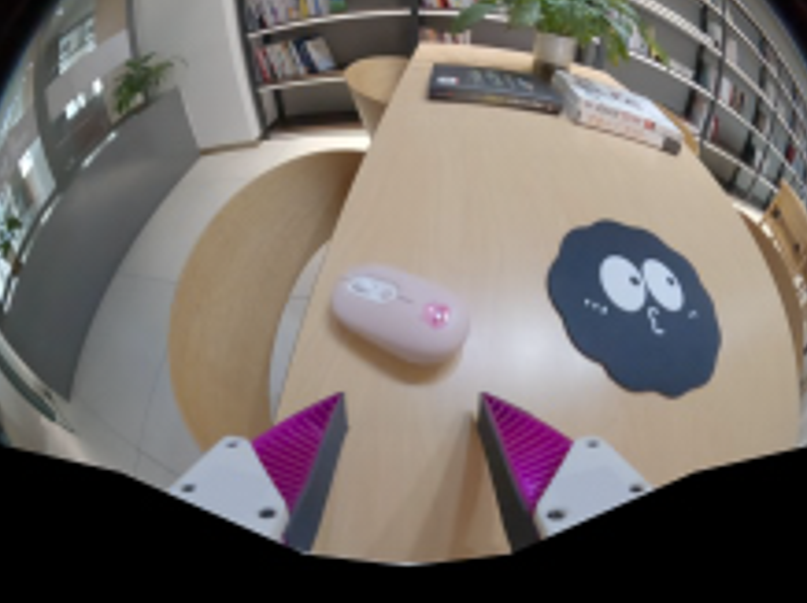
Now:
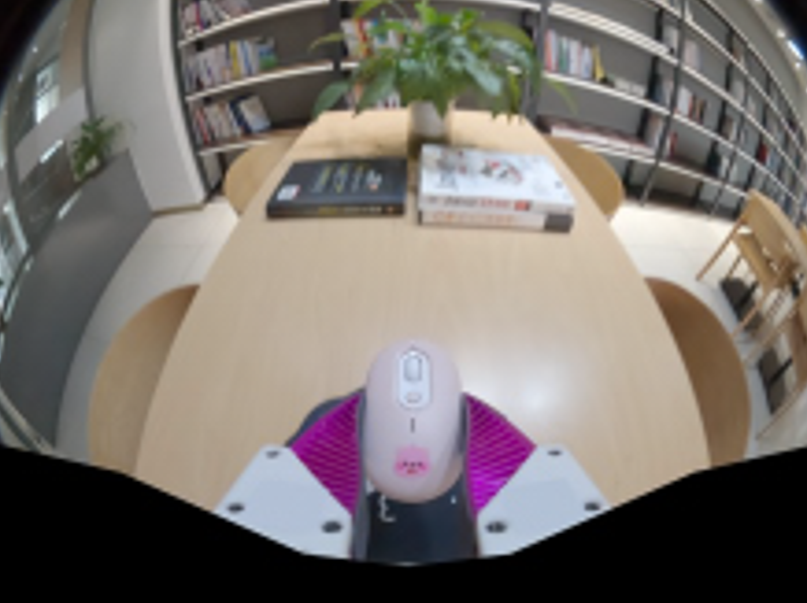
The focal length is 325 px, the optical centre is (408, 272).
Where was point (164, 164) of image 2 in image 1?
[219, 100]
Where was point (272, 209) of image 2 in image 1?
[435, 91]
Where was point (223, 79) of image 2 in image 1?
[290, 18]
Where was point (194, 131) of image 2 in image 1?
[253, 68]
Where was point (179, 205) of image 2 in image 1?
[232, 142]
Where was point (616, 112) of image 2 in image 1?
[667, 90]
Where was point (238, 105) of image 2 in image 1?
[304, 44]
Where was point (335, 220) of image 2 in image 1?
[499, 108]
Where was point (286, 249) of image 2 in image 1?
[464, 121]
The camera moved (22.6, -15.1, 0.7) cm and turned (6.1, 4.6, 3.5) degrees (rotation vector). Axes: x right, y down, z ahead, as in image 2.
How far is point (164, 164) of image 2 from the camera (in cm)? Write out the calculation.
Match in image 1: (219, 100)
Lens distortion: too large to triangulate
Estimated depth ≈ 173.7 cm
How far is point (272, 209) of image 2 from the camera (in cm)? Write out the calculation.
Match in image 1: (435, 91)
Lens distortion: too large to triangulate
Estimated depth ≈ 52.5 cm
